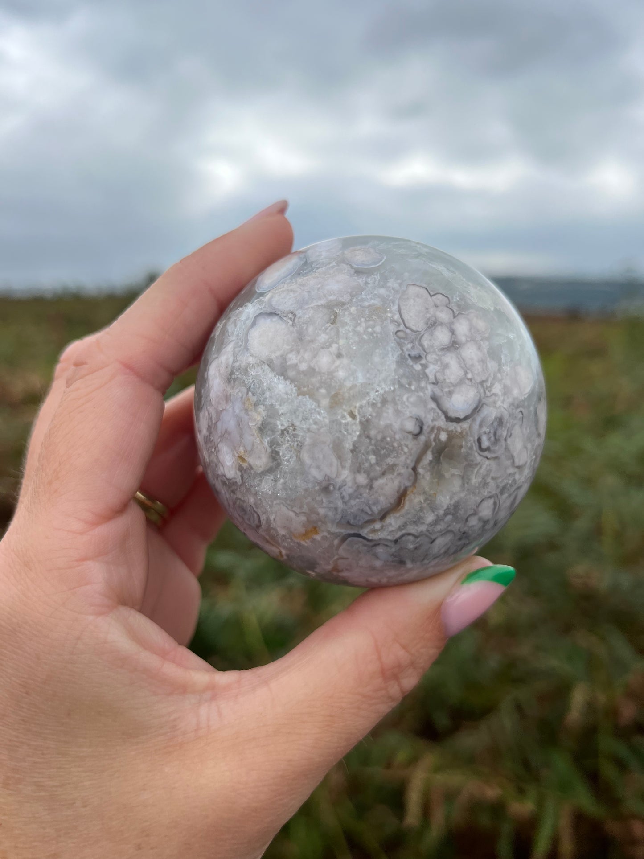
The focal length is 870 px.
In the real world, how wide is the flower agate sphere seen at 370,411? A rough figure will do. Answer in a sentence.
The width across the flower agate sphere seen at 370,411 works out to 7 cm.
